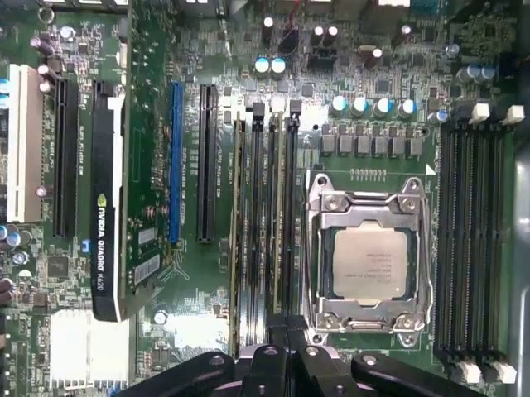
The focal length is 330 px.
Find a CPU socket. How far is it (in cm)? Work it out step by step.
Pixel: (367, 283)
Edges: (366, 332), (371, 192)
Span in the image = √((371 - 366)² + (332 - 192)²) = 140 px
Physical span ≈ 8.3 cm
Distance = focal length · physical span / span in the image = 330 · 8.3 / 140 = 19.6 cm
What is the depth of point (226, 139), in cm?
19.3
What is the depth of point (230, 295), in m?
0.19
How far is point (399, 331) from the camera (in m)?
0.19
